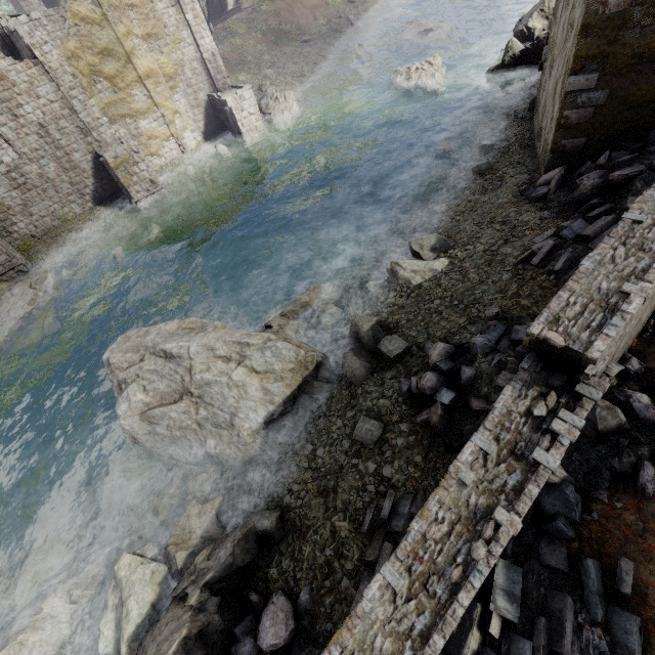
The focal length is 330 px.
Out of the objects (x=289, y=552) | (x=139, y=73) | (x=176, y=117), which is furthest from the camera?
(x=176, y=117)

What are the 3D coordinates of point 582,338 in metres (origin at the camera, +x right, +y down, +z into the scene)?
(3.20, 0.13, 4.11)

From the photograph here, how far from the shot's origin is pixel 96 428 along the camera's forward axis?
13477 mm

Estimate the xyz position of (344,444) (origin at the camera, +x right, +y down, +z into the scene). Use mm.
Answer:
(421, 2924, 8172)

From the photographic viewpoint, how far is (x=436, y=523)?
13.6ft

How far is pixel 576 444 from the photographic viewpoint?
5.77 metres

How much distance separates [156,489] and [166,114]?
25.4m

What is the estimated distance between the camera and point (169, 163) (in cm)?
2539

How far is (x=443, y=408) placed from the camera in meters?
7.06

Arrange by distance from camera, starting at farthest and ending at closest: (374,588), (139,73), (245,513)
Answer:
(139,73), (245,513), (374,588)

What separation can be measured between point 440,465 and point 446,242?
765 cm

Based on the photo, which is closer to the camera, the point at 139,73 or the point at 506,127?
the point at 506,127

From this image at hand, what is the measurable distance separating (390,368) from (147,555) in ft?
25.8

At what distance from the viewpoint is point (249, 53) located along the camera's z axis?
102ft

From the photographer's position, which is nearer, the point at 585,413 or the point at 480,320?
the point at 585,413

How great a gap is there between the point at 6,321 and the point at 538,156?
2654 cm

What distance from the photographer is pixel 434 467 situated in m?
6.84

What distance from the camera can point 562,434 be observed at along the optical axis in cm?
414

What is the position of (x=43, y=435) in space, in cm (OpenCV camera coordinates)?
(-1213, 461, 1398)

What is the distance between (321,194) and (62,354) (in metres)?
16.5

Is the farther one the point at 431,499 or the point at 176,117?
the point at 176,117

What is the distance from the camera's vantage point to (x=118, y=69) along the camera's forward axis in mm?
21234

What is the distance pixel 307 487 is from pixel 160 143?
89.3 ft
